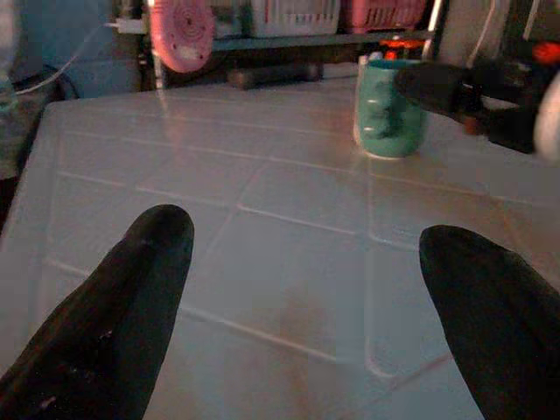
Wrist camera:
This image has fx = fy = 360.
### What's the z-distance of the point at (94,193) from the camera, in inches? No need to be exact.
Approximately 12 in

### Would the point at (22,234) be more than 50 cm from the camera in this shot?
Nope

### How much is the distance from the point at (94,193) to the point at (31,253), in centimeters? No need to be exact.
Approximately 9 cm

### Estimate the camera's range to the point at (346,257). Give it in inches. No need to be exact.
Approximately 9 in

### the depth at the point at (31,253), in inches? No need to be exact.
Approximately 9 in

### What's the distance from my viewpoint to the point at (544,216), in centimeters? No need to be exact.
Approximately 27 cm

